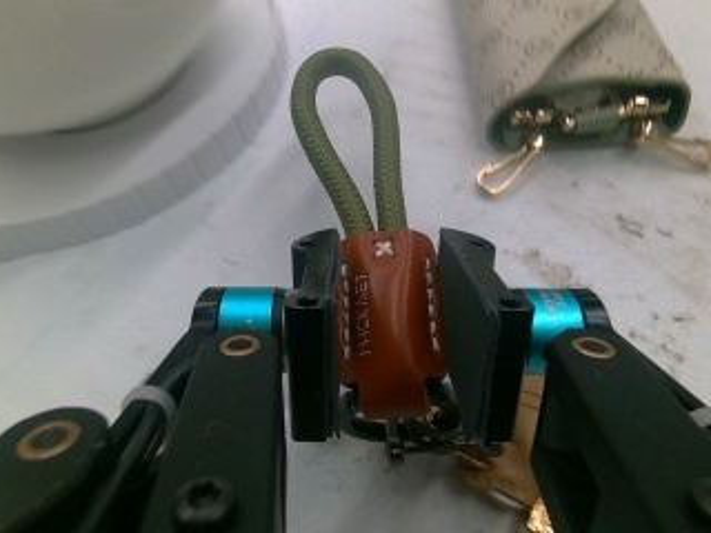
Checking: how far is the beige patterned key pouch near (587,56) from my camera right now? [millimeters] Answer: 147 millimetres
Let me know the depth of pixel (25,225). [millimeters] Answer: 146 millimetres
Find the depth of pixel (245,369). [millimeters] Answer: 67 millimetres
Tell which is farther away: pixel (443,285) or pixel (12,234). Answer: pixel (12,234)
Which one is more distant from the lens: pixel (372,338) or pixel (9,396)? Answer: pixel (9,396)
